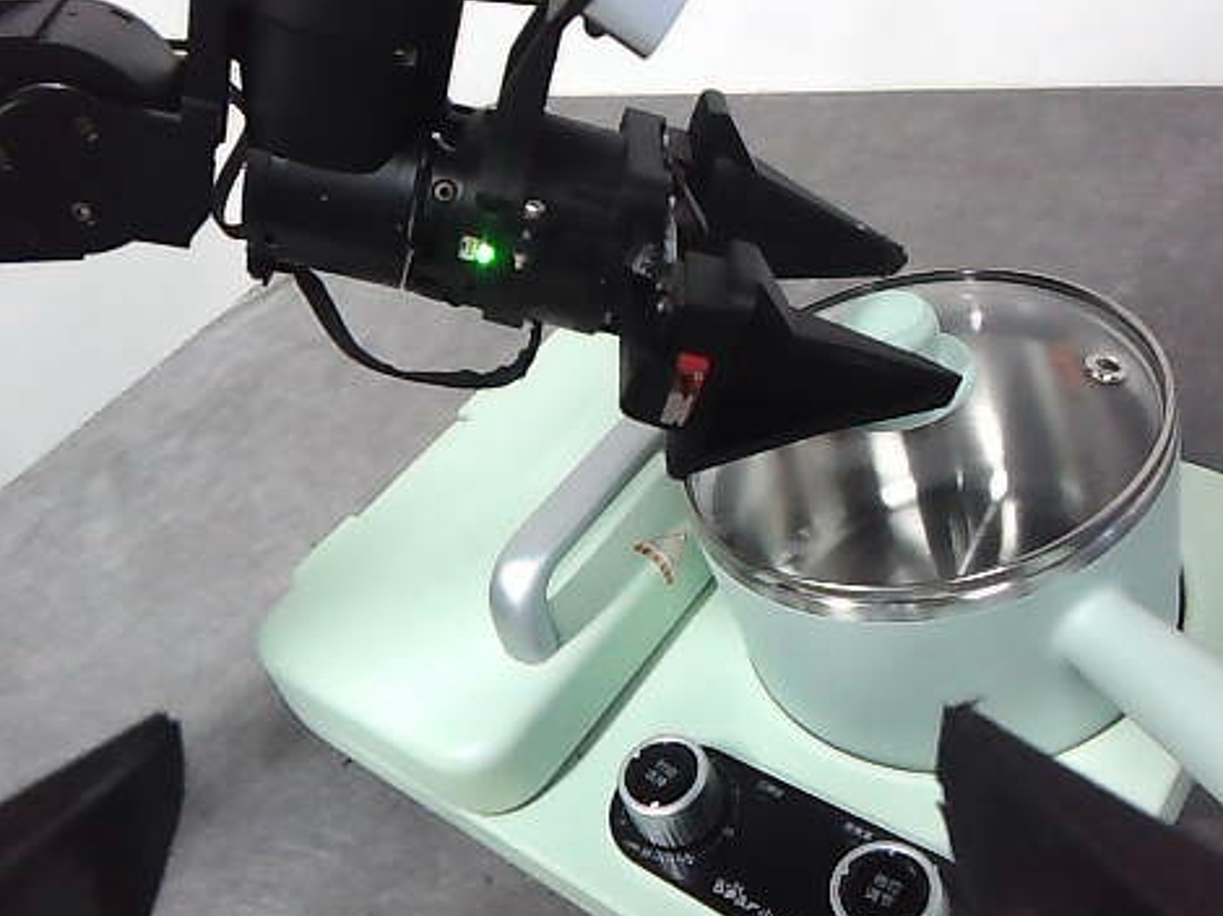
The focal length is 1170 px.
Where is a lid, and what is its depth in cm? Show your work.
Position in the image: (1073, 394)
Opposite edges: (690, 500), (1171, 383)
Apparent size = √((1171 − 690)² + (500 − 383)²) = 495 px
Actual size ≈ 15.0 cm
Distance from the camera = focal length × actual size / apparent size = 1170 × 15.0 / 495 = 35.5 cm
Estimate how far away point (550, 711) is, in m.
0.44
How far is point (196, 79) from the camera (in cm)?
30.3
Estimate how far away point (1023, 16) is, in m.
0.78
